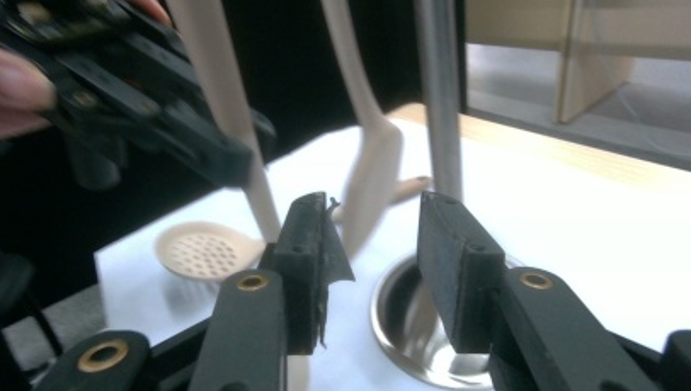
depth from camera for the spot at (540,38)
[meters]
1.573 m
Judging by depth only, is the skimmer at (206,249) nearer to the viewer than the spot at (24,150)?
Yes
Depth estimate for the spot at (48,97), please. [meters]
0.141 m
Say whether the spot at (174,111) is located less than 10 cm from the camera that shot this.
No
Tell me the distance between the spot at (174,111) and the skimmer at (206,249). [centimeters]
28.5 cm
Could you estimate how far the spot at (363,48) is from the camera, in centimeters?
125.2 cm
